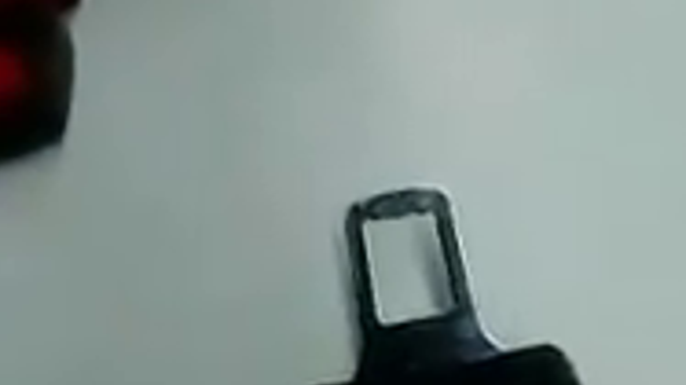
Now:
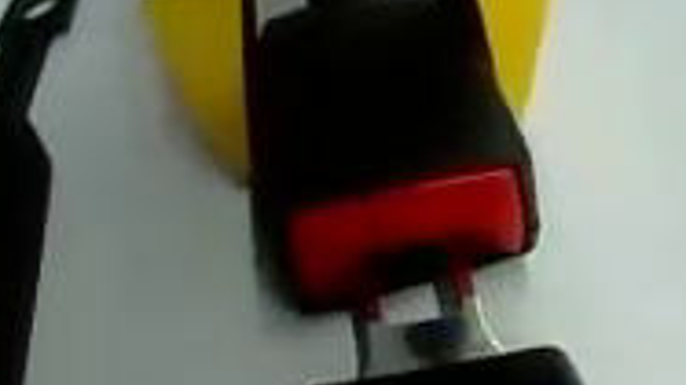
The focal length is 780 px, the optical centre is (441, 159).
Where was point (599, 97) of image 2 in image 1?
out of view
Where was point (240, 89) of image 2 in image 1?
out of view
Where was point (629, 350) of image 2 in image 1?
out of view
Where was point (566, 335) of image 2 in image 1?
out of view
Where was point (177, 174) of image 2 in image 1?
out of view
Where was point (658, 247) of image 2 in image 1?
out of view
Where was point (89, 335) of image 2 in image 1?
out of view
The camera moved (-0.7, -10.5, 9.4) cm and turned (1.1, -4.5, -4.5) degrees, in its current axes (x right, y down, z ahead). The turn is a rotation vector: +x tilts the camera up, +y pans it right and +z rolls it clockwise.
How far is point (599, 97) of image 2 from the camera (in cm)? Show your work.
Match in image 1: out of view, so can't triangulate
Depth: about 19.1 cm
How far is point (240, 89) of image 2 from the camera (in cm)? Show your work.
Match in image 1: out of view, so can't triangulate
Depth: about 16.1 cm
